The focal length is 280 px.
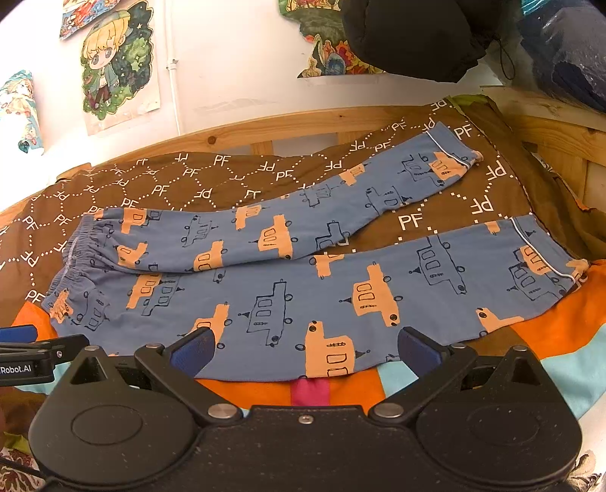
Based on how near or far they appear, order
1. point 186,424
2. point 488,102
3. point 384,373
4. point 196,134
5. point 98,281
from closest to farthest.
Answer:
1. point 186,424
2. point 384,373
3. point 98,281
4. point 488,102
5. point 196,134

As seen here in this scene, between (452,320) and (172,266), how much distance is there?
0.347 meters

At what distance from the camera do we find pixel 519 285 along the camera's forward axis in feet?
0.764

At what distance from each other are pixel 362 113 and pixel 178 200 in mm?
431

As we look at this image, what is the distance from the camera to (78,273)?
0.320 metres

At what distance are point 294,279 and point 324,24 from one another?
618 millimetres

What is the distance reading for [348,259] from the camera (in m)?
0.347

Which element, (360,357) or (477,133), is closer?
(360,357)

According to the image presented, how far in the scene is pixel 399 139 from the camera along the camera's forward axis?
481 mm

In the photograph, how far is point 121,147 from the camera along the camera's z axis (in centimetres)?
61.2

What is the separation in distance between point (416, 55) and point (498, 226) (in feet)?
0.958

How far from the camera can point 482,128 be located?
0.374m

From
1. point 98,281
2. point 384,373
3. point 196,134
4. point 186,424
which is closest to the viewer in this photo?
point 186,424

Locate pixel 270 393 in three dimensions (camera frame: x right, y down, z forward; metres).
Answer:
(-0.029, 0.106, 0.209)

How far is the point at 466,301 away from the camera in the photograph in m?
0.245

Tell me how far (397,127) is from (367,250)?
12.28 inches

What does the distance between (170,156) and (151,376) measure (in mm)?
633

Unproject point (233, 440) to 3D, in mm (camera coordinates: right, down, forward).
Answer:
(-14, 35, 46)

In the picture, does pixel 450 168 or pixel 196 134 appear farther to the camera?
pixel 196 134

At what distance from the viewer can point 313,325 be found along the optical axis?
0.896 feet

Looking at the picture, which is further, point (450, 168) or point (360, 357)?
point (450, 168)

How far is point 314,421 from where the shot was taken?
0.174ft

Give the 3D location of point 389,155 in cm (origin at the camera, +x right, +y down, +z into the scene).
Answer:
(13.9, -17.8, 43.9)
